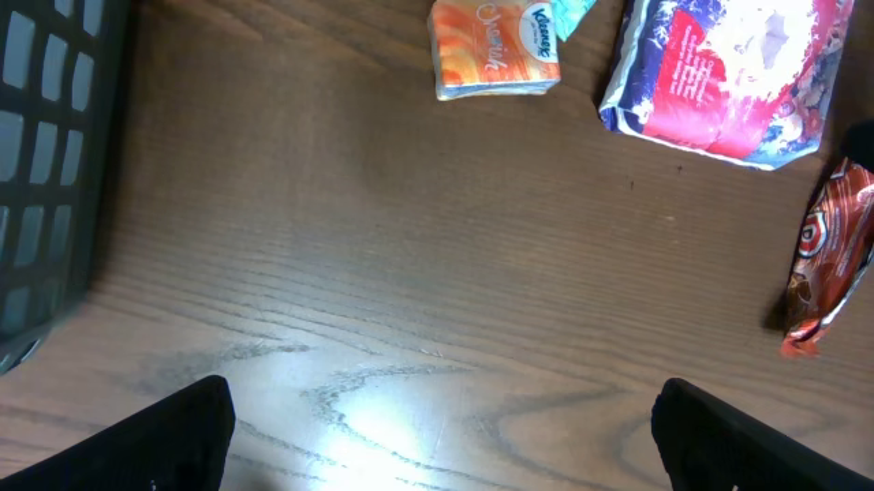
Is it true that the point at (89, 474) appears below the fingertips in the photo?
Yes
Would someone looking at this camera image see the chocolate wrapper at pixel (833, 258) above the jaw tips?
Yes
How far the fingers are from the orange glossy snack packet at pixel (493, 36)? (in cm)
Roughly 22.6 centimeters
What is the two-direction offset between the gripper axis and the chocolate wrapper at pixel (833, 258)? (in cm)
Right 29.2 centimeters, down 7.9 centimeters
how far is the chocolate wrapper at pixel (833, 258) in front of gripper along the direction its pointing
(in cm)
Roughly 21.8 centimeters
